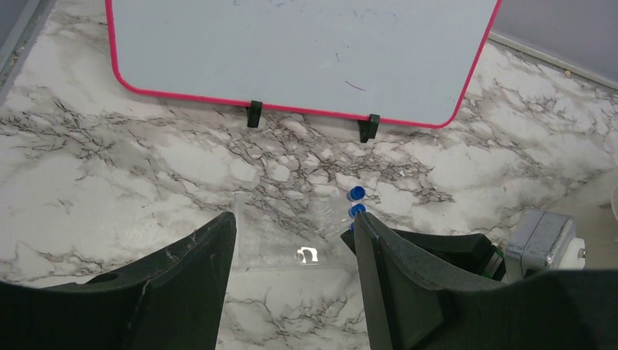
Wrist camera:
(1) what is distance of the spot at pixel (271, 236) to the camera
I need it in millimetres.
Solution: 359 millimetres
(2) what is distance of the spot at pixel (321, 166) to the camera
I need it in millimetres.
Solution: 403 millimetres
(3) what is distance of the spot at pixel (291, 22) to the camera
I need it in millimetres.
Solution: 335 millimetres
(4) what is distance of the spot at pixel (295, 140) to the camera
I need it in millimetres.
Solution: 403 millimetres
(5) what is distance of the spot at pixel (395, 52) to the camera
I need it in millimetres.
Solution: 373 millimetres
(6) what is distance of the spot at pixel (105, 300) to the camera
I need it in millimetres.
Solution: 51 millimetres
(7) the spot at pixel (395, 152) further than 800 millimetres from cam
Solution: no
